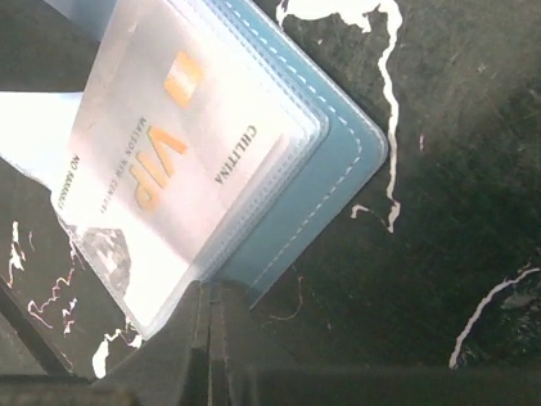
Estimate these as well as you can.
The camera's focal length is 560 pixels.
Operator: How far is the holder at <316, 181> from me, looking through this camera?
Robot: about 121 millimeters
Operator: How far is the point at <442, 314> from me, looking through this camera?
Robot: about 116 millimeters
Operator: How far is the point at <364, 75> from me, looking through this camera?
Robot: about 111 millimeters
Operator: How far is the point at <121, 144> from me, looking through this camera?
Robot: about 147 millimeters
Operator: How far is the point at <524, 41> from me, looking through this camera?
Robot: about 93 millimeters
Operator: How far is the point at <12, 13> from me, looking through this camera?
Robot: about 124 millimeters
